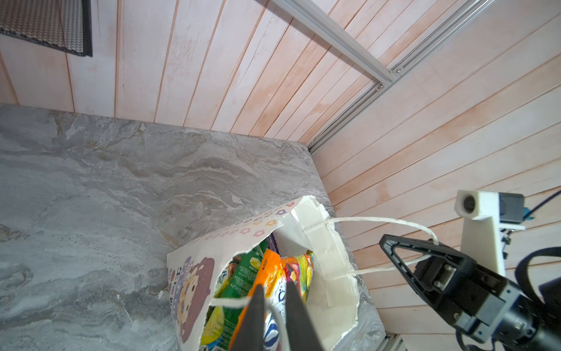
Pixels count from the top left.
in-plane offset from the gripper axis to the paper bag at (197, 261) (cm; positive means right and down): -9.1, 9.8
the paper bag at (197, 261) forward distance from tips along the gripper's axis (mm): 111
